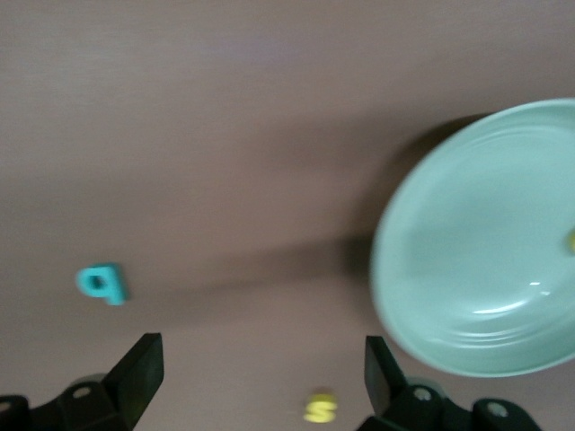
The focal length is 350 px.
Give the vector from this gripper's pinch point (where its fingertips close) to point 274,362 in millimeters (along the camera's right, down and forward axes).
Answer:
(-1, 57, 115)

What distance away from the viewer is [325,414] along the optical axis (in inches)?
11.41

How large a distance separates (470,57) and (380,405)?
0.198 m

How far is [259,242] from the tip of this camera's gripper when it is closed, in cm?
9.1

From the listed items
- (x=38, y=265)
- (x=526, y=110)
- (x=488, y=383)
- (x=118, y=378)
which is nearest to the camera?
(x=118, y=378)

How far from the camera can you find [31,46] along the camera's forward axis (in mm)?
199

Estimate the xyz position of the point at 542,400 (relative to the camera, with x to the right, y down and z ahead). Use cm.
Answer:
(21.9, 16.0, 29.9)

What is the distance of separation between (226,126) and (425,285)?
7.05 inches

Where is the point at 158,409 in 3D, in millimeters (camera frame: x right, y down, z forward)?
(-111, 164, 292)

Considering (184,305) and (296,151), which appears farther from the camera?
(184,305)

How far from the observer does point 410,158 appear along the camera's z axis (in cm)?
22.6

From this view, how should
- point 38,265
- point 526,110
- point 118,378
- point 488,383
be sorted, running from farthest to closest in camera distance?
point 488,383
point 38,265
point 526,110
point 118,378

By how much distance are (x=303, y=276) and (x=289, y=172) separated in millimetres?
77

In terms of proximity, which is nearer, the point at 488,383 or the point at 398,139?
the point at 398,139

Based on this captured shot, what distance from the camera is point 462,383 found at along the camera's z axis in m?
0.293

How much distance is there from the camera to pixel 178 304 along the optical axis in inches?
10.20

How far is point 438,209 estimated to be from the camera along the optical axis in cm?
23.5

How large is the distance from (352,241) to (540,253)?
136mm

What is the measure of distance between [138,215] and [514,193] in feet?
0.833

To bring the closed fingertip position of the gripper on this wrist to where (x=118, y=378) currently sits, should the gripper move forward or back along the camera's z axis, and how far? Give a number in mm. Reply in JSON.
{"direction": "back", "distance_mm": 50}

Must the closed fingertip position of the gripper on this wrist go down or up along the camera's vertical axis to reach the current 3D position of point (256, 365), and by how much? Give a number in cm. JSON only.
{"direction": "down", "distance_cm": 6.0}

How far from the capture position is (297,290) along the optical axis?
0.845ft

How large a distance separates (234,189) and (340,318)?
5.00 inches

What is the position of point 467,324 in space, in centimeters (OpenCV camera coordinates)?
(13.7, 8.3, 26.5)

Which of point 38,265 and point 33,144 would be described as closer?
point 33,144

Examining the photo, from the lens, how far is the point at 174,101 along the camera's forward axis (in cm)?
21.1

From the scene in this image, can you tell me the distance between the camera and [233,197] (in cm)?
23.3
